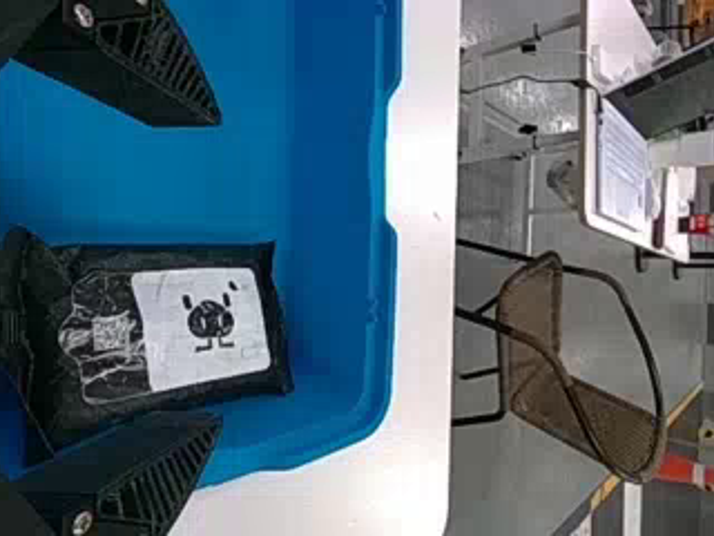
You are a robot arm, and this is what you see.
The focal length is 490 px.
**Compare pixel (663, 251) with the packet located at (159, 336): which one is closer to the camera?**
packet located at (159, 336)

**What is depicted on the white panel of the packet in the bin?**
A simple black cartoon face

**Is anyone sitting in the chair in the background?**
No, it is empty.

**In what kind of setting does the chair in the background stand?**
The chair stands on a grey floor in an indoor workspace, near a white desk.

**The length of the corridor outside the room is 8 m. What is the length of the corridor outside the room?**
8 m

